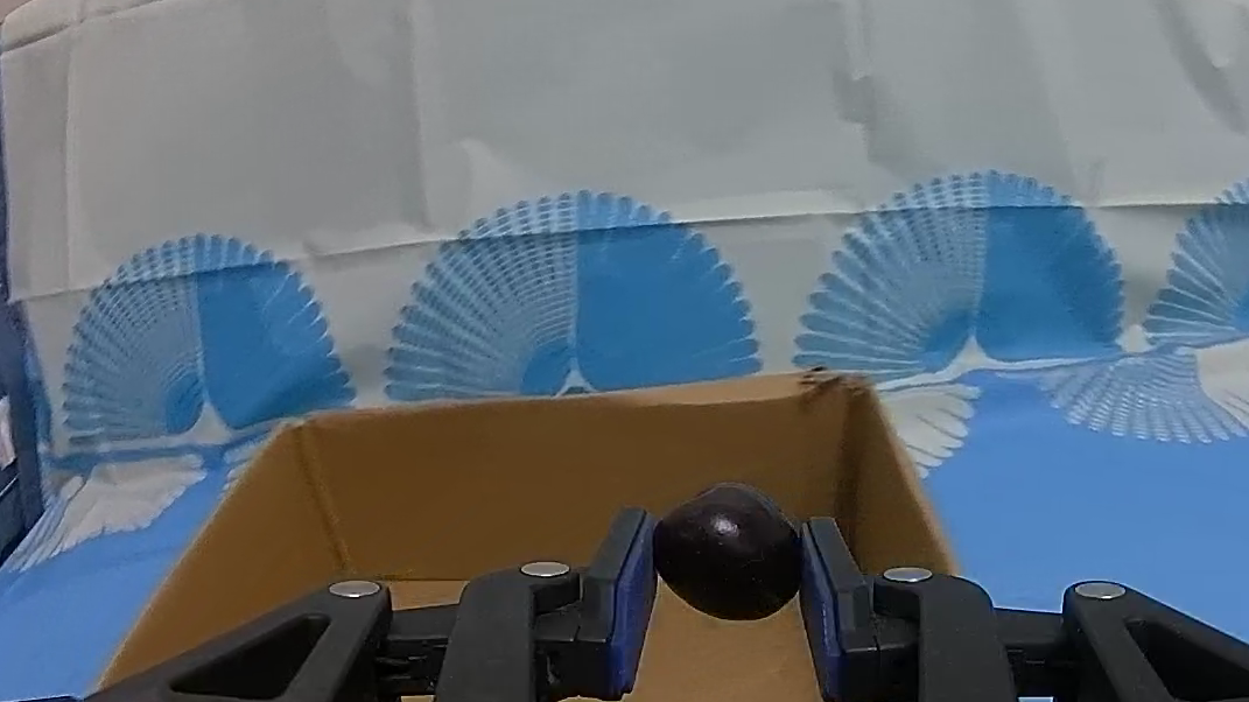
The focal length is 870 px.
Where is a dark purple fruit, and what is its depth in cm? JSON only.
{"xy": [724, 563], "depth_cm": 12.8}
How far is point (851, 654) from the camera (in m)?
0.093
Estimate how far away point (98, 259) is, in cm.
55.9
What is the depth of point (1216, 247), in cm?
66.3
